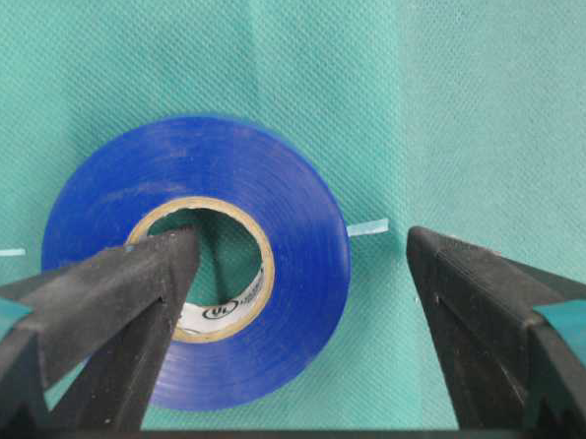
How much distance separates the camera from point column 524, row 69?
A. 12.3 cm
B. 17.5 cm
B.
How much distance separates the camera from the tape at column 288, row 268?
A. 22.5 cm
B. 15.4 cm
B.
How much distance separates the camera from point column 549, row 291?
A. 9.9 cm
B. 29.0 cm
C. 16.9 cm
A.
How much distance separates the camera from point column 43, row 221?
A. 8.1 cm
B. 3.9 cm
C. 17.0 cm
C.
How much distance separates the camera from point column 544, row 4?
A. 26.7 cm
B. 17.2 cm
B.
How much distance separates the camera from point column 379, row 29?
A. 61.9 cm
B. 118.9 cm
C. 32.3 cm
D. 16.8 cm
D.
